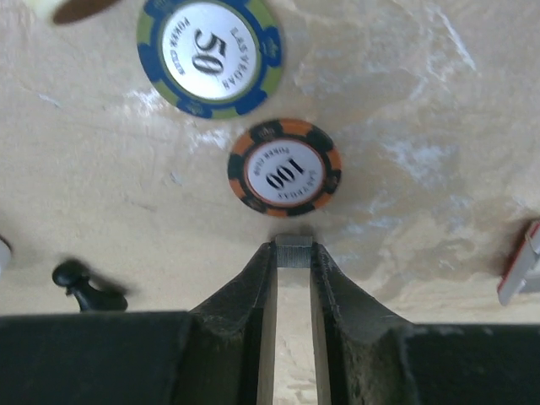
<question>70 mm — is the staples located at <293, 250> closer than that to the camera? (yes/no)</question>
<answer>No</answer>
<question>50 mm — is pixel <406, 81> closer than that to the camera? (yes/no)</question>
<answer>No</answer>
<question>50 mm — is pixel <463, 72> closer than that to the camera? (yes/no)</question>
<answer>No</answer>
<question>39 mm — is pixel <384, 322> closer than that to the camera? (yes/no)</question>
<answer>No</answer>
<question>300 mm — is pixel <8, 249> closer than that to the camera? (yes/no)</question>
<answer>Yes</answer>
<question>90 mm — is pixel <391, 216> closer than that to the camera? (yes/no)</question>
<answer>No</answer>
